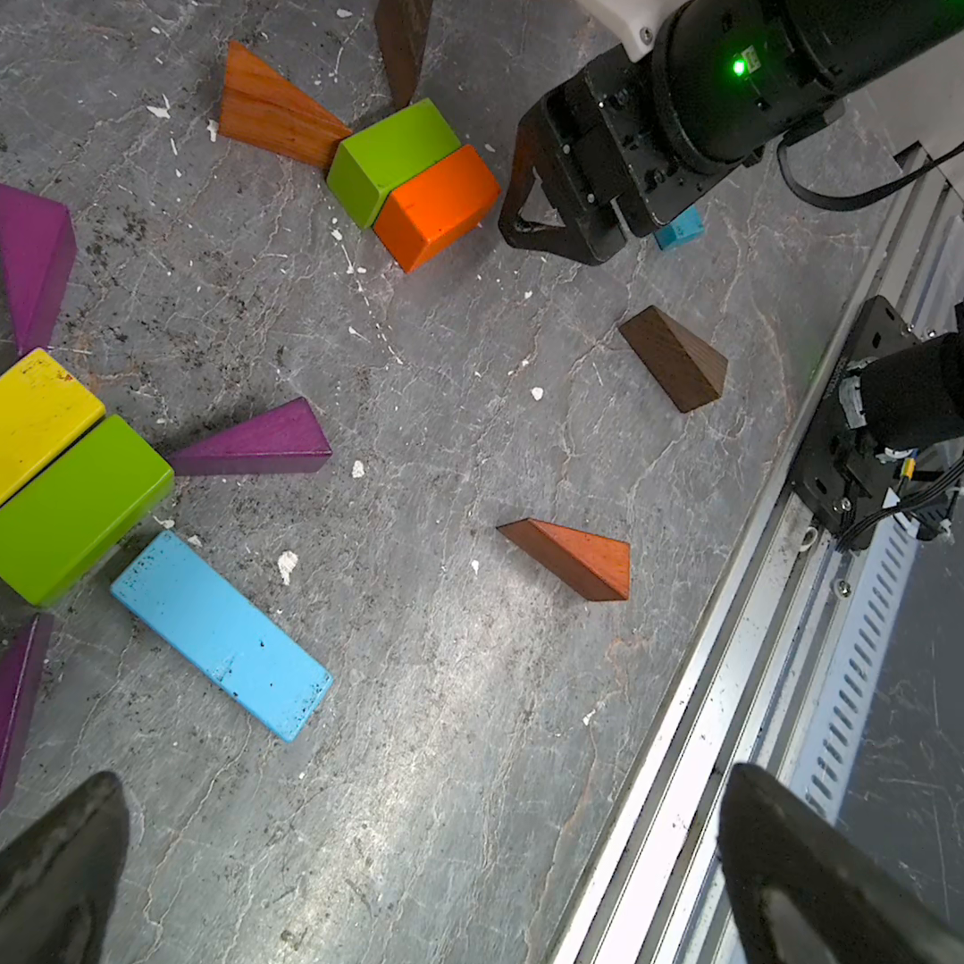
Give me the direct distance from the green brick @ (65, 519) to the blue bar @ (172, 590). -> 4.3 cm
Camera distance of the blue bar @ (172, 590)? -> 22.2 cm
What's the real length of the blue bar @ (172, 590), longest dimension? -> 8.5 cm
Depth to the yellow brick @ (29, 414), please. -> 20.3 cm
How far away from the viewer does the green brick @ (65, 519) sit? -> 20.0 cm
